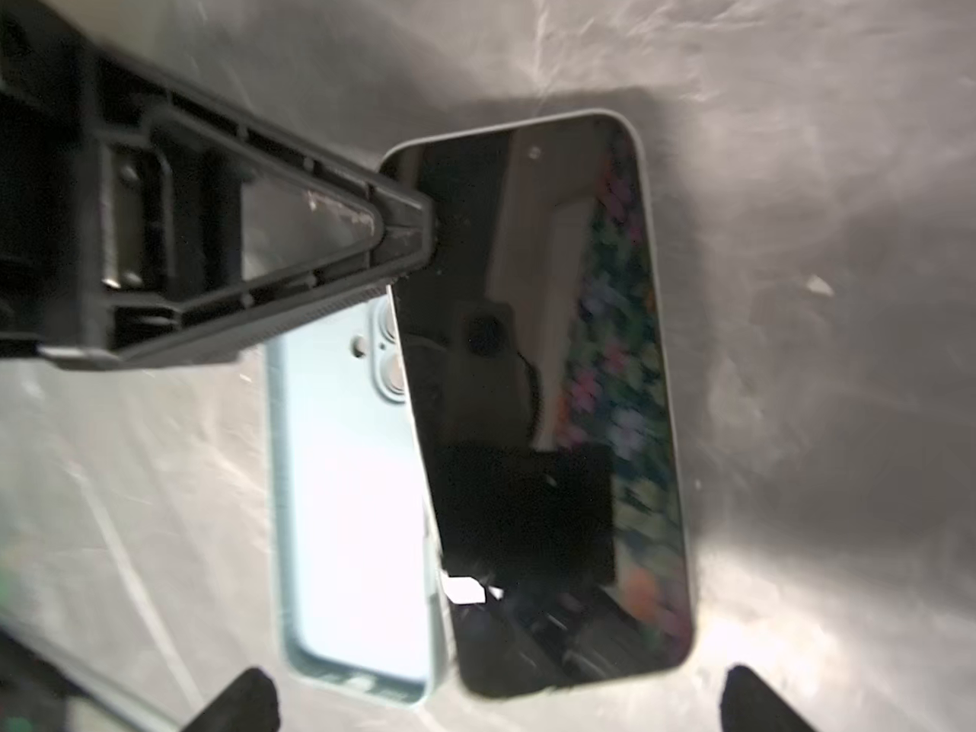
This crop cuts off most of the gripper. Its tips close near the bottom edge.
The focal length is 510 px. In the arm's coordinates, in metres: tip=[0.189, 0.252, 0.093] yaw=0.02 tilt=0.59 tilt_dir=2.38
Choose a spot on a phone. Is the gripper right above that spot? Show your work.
Phone: at (551, 401)
Going straight down, the gripper lands at: (569, 581)
Gap right in the picture ≈ -0.005 m
Gap up in the picture ≈ 0.048 m
Picture right, in the arm's axes = (cos(yaw), sin(yaw)) = (cos(0.02), sin(0.02)) = (1.000, 0.020)
Picture up, in the arm's axes = (-sin(yaw), cos(yaw)) = (-0.020, 1.000)
Move = gap right × picture right + gap up × picture up = -0.005 × (1.000, 0.020) + 0.048 × (-0.020, 1.000) = (-0.006, 0.048) m
New position = tip + move = (0.189, 0.252) + (-0.006, 0.048) = (0.183, 0.300) m
Length of the move = √((-0.006)² + 0.048²) = 0.048 m
Lined up (within 0.02 m)? 0.048 ≥ 0.02, so no
